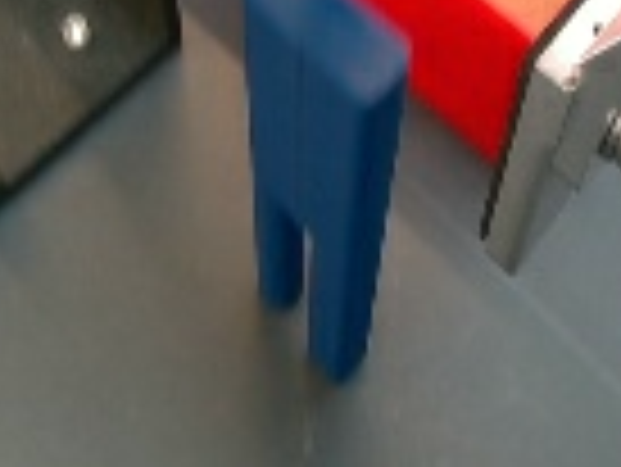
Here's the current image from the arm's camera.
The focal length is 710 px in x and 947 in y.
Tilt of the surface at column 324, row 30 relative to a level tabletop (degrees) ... 1
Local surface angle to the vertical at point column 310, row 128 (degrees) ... 0
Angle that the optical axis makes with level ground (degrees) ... 59
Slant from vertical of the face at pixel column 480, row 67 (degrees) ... 0
